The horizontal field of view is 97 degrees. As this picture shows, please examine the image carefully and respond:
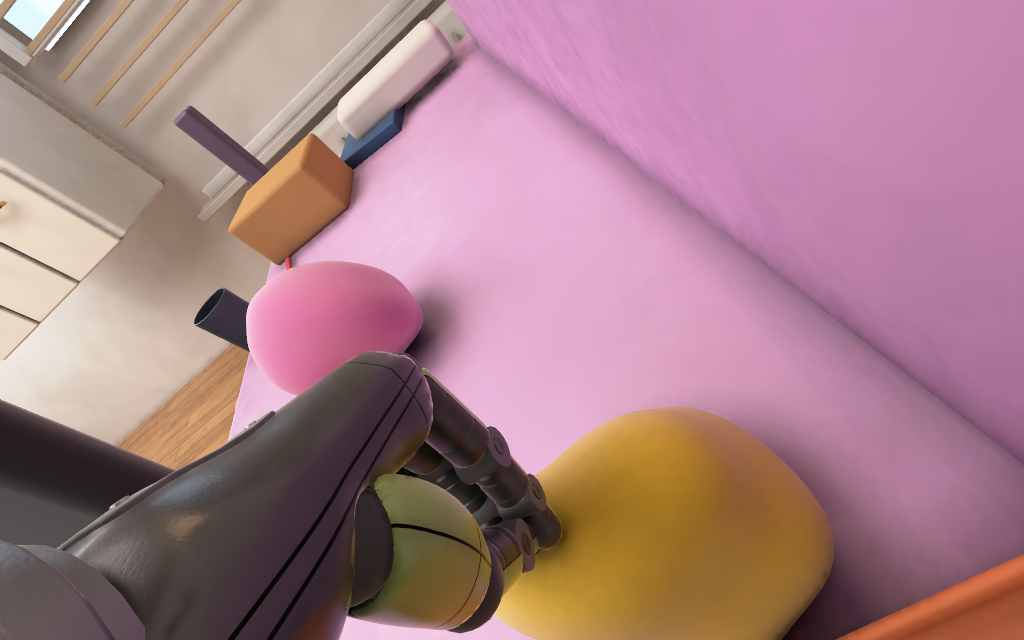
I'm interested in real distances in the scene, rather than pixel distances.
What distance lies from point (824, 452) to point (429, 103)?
992mm

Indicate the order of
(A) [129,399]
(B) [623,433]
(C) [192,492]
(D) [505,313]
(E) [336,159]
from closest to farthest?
(C) [192,492] → (B) [623,433] → (D) [505,313] → (E) [336,159] → (A) [129,399]

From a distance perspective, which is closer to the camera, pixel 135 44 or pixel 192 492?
pixel 192 492

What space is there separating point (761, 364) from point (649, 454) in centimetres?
14.8

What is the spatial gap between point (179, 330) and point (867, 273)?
3.89 meters

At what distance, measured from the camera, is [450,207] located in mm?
657

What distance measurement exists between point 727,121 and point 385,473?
0.23 meters

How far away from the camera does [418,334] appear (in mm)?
526

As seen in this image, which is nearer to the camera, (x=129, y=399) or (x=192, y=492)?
(x=192, y=492)

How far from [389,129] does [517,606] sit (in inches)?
39.76

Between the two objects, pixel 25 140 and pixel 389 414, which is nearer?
pixel 389 414

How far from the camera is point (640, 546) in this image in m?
0.17

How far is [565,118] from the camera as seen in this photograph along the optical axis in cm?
60.3

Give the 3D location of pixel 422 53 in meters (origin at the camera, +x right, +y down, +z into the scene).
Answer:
(-0.192, -0.572, 0.975)

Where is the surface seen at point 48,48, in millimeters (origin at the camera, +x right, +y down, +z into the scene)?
(-2143, -1256, 2102)

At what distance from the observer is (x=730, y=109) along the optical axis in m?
0.22

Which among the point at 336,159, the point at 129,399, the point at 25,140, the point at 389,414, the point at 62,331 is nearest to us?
the point at 389,414

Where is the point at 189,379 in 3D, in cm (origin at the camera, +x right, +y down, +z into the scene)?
(-245.1, 45.2, 345.5)

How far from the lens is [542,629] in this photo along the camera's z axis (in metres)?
0.18

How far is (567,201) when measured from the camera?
1.635 feet

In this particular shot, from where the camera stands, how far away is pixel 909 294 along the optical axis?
0.19 meters

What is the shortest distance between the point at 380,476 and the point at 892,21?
6.60 inches

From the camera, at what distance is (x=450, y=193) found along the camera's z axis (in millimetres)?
683
